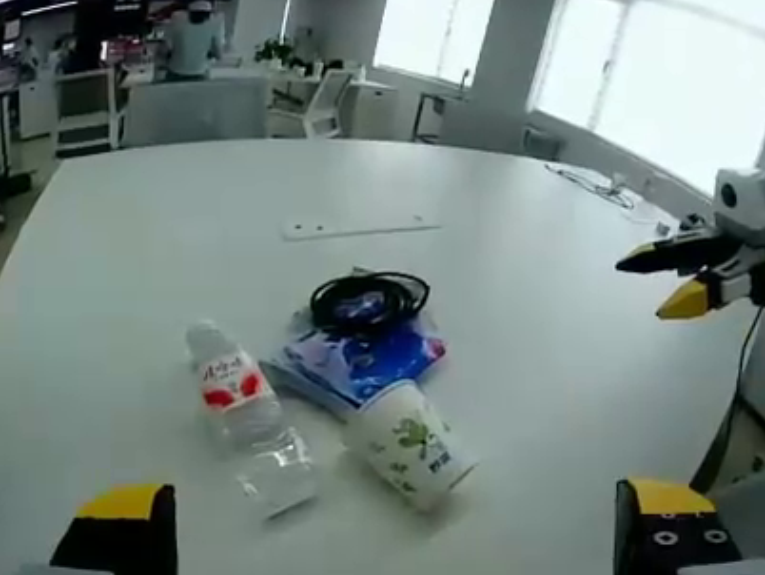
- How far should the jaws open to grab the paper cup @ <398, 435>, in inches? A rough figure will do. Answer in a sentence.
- The width across the paper cup @ <398, 435> works out to 2in.
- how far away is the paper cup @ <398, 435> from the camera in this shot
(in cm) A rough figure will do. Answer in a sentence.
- The paper cup @ <398, 435> appears at a camera distance of 26cm.
